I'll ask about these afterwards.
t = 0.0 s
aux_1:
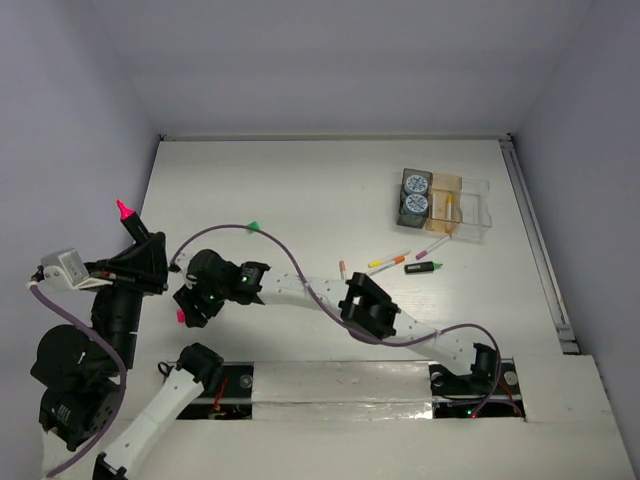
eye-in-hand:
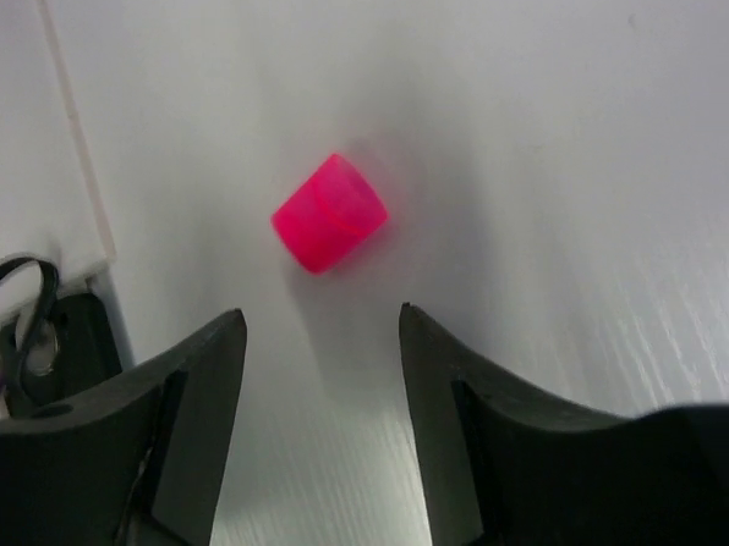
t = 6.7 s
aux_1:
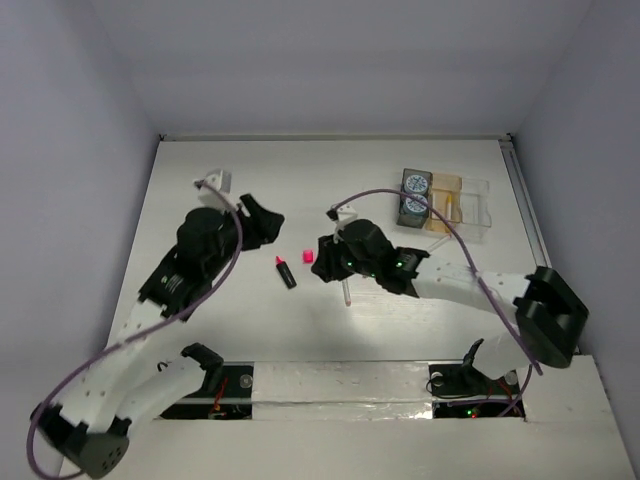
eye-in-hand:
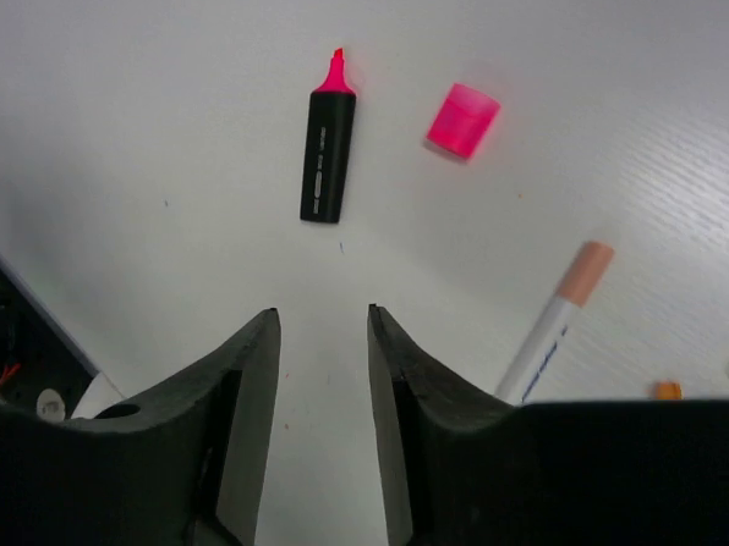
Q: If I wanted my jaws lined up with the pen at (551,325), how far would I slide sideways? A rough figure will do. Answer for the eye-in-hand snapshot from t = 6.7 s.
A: Something like 4 inches right.
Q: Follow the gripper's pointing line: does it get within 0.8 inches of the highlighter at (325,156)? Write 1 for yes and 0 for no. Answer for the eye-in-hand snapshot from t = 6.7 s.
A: 0
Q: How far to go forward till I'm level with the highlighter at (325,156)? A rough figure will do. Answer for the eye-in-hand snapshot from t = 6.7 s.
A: That'd be 5 inches.
